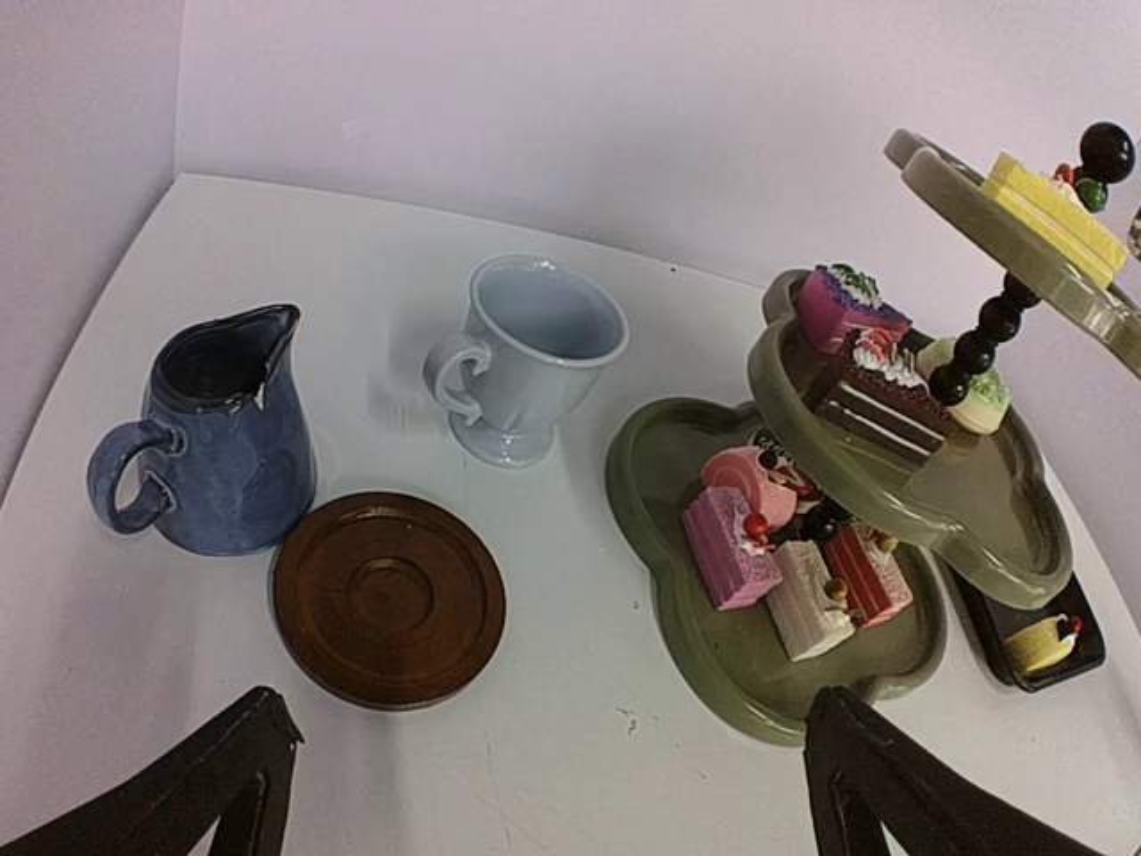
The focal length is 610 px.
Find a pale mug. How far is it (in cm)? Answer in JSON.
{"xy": [526, 375], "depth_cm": 29.3}
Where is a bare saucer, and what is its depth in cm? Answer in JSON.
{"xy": [389, 598], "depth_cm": 26.7}
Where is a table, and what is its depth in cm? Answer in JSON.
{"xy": [535, 748], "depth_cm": 24.7}
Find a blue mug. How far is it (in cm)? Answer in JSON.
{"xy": [216, 437], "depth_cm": 21.6}
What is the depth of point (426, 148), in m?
0.49
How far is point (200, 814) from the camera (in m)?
0.06
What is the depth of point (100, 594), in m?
0.21
